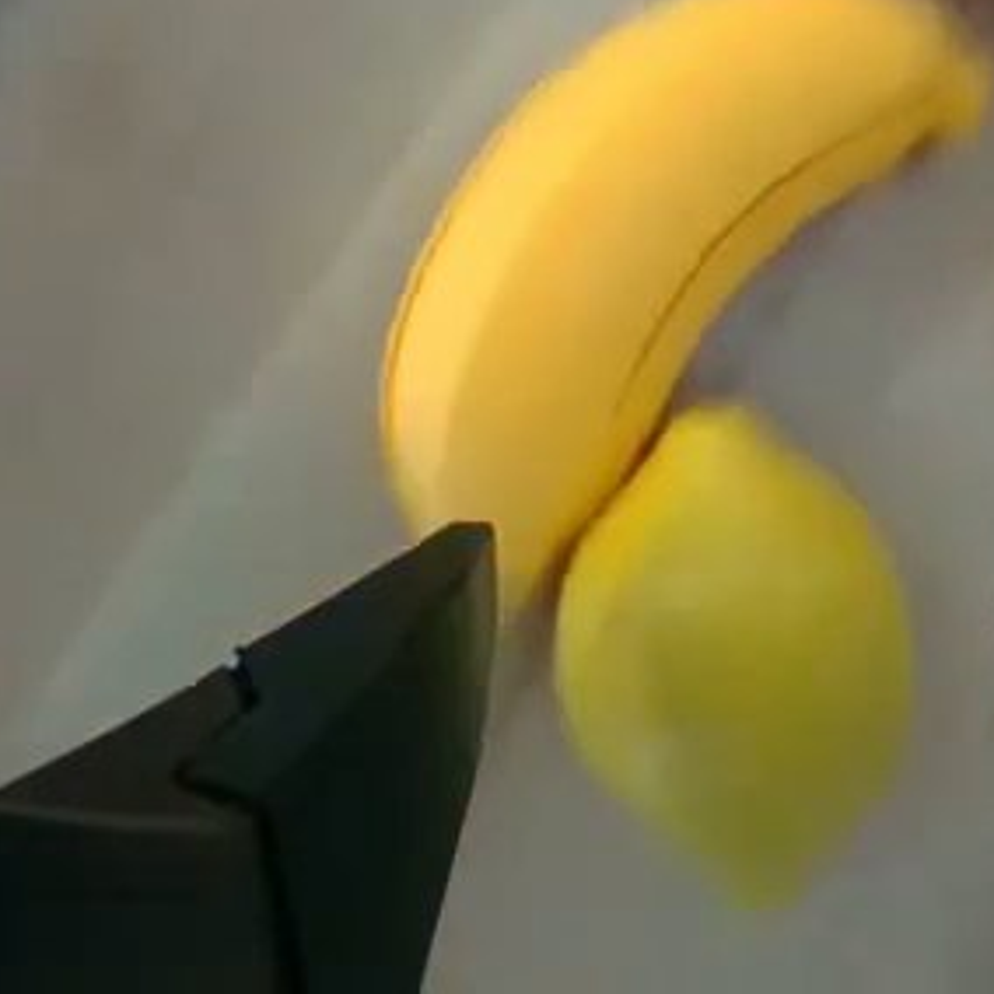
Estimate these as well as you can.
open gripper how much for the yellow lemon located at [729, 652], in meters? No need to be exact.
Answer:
0.05 meters
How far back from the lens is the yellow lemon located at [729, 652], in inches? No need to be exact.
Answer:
5 inches
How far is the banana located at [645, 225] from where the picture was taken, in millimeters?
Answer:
131 millimeters
